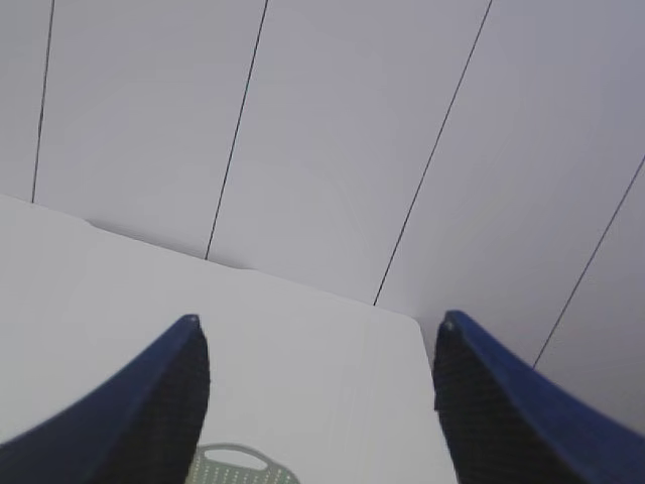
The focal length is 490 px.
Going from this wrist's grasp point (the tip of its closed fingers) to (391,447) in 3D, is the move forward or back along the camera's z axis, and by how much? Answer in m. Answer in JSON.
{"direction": "forward", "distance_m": 0.618}

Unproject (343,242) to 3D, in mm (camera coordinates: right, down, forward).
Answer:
(41, 45, 1073)

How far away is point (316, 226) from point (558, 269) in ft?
1.71

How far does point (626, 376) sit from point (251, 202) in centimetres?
93.3

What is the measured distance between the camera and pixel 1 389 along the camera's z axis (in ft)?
2.08

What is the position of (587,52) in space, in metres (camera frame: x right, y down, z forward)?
(0.474, -0.305, 0.901)

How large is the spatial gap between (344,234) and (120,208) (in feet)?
1.61

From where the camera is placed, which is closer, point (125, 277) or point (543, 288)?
point (125, 277)

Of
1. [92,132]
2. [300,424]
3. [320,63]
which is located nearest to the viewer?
[300,424]

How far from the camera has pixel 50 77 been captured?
100.0cm

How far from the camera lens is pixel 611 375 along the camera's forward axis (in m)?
1.14

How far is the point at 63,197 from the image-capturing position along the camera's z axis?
1089 millimetres

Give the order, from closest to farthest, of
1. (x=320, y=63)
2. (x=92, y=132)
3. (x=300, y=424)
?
(x=300, y=424), (x=320, y=63), (x=92, y=132)

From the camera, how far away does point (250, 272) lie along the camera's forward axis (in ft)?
3.61

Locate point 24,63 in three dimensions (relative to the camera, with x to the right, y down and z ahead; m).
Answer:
(-0.598, -0.317, 0.994)

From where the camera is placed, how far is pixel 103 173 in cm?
106.2

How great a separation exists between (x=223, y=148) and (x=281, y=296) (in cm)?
33.2

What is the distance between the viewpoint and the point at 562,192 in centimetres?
99.4

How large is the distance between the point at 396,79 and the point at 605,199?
0.48 meters

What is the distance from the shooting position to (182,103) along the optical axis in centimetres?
99.4

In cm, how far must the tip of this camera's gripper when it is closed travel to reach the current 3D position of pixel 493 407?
4.7

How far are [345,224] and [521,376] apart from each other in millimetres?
970

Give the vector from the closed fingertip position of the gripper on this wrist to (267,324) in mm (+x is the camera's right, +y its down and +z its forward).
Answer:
(-107, 169, 819)

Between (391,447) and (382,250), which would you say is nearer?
(391,447)

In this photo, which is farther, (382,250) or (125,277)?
(382,250)

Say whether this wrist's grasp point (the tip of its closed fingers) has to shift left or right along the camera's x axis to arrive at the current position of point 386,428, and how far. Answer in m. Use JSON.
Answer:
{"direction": "right", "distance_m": 0.098}

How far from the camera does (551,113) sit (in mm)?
942
